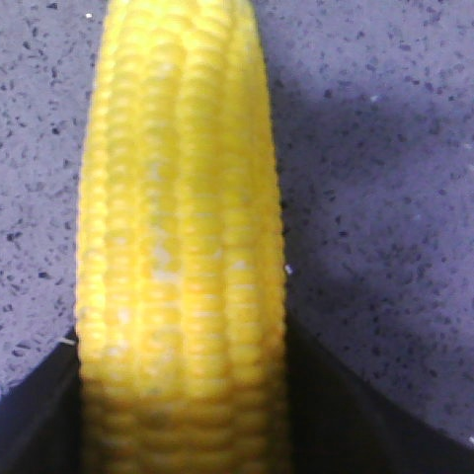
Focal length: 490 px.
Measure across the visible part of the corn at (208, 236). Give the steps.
Physical span ≈ 4.1 cm
Endpoints: (77, 240), (280, 234)
Span in pixels = √((280 - 77)² + (240 - 234)²) = 203 px
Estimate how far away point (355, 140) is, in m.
0.14
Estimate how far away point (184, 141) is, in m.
0.09
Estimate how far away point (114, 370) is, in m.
0.09
